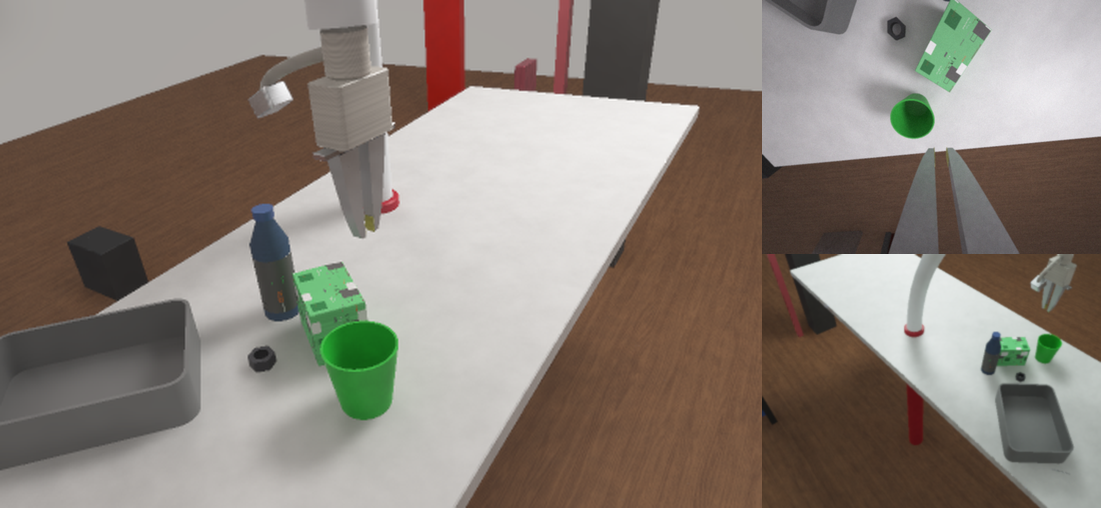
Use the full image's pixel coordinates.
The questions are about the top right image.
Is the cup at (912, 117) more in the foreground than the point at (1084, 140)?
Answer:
Yes.
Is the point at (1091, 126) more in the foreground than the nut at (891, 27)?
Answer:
No.
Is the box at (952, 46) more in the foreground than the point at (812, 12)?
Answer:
Yes.
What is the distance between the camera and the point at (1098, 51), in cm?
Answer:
29.3 cm.
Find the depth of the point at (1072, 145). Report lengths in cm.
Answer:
151.5 cm.
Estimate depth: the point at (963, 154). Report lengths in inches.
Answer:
62.2 in.
